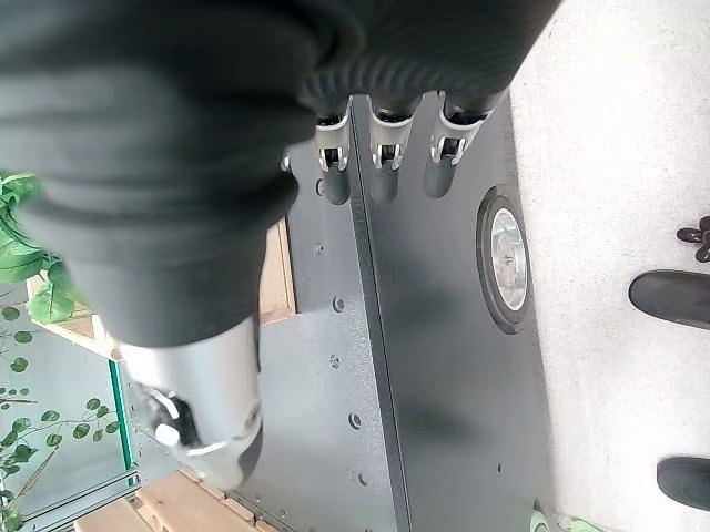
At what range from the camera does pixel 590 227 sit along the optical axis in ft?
1.75

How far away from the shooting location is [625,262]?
0.50 meters

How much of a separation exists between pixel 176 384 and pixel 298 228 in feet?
0.71

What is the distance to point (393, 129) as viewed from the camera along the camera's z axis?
0.14 metres

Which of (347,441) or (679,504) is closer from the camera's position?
(347,441)

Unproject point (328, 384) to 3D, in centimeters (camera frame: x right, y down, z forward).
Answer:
(-0.7, 7.7, 26.7)

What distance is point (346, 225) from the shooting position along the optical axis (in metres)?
0.23

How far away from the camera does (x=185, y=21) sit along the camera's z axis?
41 mm

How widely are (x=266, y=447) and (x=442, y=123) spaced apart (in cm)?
34.5

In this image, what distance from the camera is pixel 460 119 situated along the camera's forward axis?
123 mm

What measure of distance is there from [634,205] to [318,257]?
19.75 inches

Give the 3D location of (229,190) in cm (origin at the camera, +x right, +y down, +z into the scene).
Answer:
(-1.6, -1.4, 5.2)

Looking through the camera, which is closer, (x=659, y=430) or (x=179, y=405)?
(x=179, y=405)

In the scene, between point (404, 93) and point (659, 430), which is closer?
point (404, 93)

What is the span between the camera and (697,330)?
447mm

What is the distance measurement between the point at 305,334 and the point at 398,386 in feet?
0.27

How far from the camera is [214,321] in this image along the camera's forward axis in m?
0.06
